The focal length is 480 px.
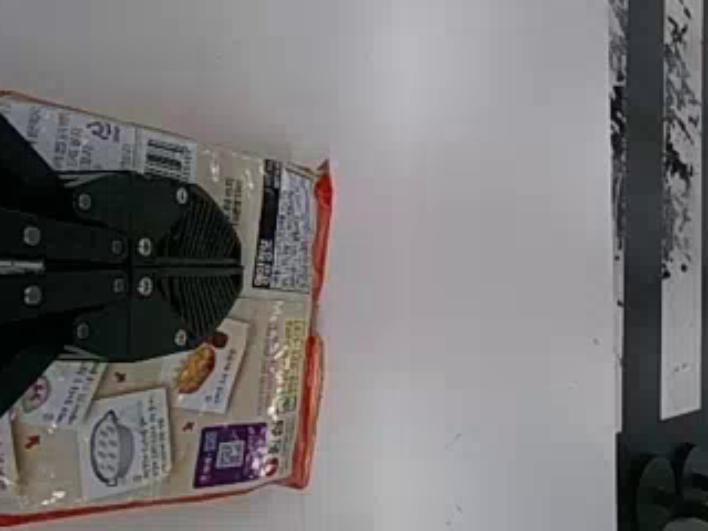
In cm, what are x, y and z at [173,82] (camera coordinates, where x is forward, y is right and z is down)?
(25.0, -9.1, -9.3)

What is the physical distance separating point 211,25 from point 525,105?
10.17 inches

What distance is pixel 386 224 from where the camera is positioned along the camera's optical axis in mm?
317

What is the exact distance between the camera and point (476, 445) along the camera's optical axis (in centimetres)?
35.5

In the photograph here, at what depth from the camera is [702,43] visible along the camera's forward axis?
2268 millimetres

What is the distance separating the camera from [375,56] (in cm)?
31.5

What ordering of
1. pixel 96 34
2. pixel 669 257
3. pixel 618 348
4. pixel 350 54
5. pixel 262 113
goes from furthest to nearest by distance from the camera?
pixel 669 257
pixel 618 348
pixel 350 54
pixel 262 113
pixel 96 34

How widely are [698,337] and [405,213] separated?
2501mm

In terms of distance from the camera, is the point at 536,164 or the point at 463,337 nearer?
the point at 463,337

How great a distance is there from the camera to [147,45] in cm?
24.4

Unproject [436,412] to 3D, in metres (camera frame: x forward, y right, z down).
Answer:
(0.336, 0.059, 0.104)

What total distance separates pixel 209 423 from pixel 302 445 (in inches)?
2.25

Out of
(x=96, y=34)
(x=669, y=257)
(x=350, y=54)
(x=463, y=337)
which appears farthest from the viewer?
(x=669, y=257)

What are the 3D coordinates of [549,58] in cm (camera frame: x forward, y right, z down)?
(41.2, 17.4, -18.4)

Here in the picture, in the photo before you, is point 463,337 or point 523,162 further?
point 523,162

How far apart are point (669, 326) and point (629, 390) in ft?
1.393

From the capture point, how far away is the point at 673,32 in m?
2.104

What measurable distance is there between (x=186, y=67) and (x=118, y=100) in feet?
0.128

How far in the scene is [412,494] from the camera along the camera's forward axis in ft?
1.061

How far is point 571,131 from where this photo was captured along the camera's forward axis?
42.7 centimetres

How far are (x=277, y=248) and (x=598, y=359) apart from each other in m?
0.350

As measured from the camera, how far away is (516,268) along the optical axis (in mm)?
383

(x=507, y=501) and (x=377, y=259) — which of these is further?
(x=507, y=501)
